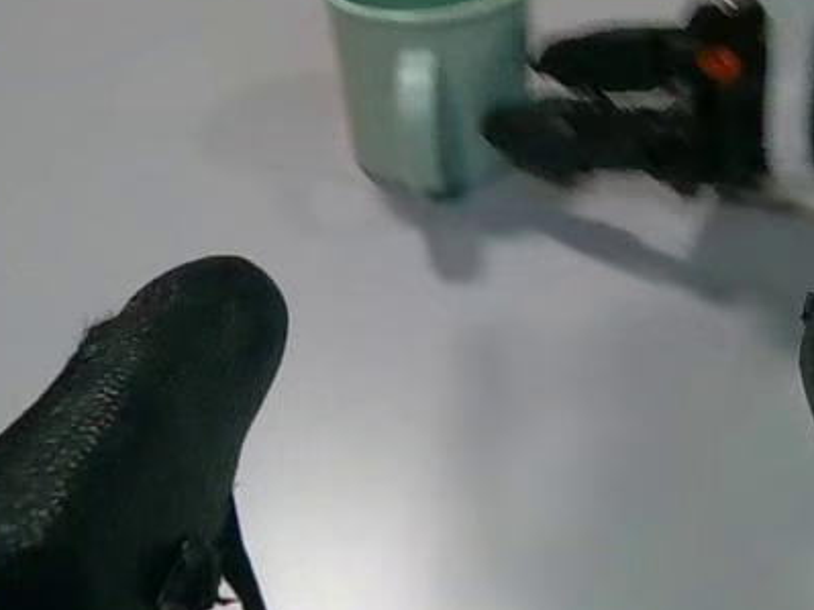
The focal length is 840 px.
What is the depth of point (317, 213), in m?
0.33
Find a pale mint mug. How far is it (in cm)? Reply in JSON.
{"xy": [425, 113], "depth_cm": 29.7}
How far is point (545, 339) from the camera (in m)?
0.28
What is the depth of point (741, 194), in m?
0.33
